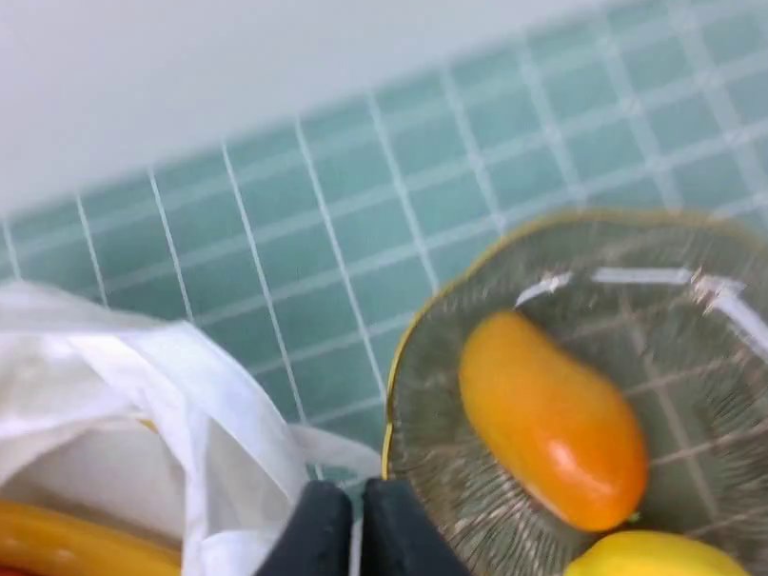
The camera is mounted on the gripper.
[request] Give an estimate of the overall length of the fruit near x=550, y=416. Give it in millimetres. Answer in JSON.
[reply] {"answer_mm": 115}
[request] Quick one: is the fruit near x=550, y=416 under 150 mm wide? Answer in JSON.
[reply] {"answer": true}
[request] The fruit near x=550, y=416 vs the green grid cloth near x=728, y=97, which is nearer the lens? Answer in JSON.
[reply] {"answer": "fruit"}
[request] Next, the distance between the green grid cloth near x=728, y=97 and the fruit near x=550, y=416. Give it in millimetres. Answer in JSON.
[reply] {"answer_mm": 245}
